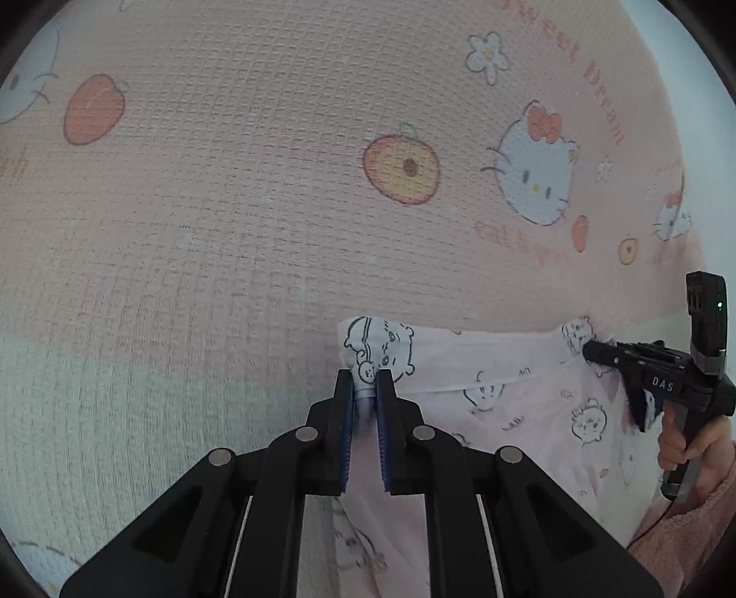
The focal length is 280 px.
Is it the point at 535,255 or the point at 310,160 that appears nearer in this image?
the point at 310,160

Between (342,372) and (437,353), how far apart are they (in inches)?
2.21

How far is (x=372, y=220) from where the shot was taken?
0.179 meters

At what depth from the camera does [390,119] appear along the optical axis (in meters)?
0.176

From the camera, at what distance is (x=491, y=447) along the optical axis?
0.138 m

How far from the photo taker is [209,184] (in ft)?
0.471

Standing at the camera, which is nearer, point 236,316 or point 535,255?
point 236,316

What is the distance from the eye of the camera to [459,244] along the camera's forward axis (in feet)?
0.674

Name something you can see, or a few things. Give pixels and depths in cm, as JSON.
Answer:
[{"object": "pale pink garment", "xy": [506, 414], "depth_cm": 15.2}]

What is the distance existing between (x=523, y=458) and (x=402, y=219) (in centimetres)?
16.4

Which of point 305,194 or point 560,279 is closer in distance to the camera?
point 305,194

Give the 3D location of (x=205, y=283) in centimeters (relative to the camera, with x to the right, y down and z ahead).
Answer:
(-7.9, -1.1, 12.7)

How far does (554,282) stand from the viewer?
10.26 inches

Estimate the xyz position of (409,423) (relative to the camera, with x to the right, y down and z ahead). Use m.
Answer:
(0.015, 0.039, 0.086)

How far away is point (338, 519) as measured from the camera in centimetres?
11.2

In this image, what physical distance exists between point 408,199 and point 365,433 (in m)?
0.155

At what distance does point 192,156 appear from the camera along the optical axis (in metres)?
0.141

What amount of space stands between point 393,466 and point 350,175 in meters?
0.172
